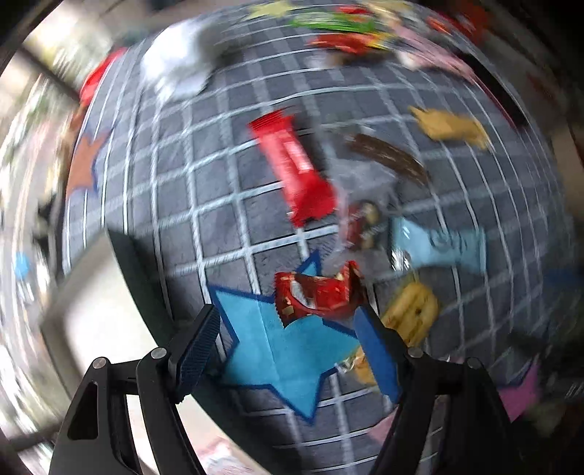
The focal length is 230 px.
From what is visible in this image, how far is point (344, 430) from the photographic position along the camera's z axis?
0.13m

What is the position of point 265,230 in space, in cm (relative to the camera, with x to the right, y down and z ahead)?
(-1.5, -1.3, 14.9)

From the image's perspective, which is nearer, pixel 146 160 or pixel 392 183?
pixel 392 183

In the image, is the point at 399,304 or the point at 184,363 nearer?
the point at 184,363

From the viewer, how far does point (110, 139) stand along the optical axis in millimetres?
172

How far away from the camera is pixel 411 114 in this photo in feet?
0.48

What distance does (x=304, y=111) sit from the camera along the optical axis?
0.15m

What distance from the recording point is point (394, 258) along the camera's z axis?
13.9cm

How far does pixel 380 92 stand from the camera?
5.86 inches

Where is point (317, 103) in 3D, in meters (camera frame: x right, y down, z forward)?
(0.024, -0.117, 0.153)

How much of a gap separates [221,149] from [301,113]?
0.07 metres

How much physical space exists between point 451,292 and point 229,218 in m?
0.17

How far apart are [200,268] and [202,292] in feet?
0.06

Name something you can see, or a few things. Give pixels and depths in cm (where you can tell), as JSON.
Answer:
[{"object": "orange star", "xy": [88, 160]}, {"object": "long red bar", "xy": [296, 163], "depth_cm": 14.2}, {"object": "small red snack packet", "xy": [317, 293], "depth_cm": 13.4}, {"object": "yellow biscuit pack", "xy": [412, 310], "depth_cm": 12.4}, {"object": "blue star", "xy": [281, 350], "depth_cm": 14.1}, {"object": "light blue packet", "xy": [442, 245], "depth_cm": 13.4}]

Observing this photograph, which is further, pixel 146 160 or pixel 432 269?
pixel 146 160

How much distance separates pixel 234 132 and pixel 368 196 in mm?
112

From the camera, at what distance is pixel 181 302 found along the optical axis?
149mm

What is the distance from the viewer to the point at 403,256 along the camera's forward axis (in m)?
0.14
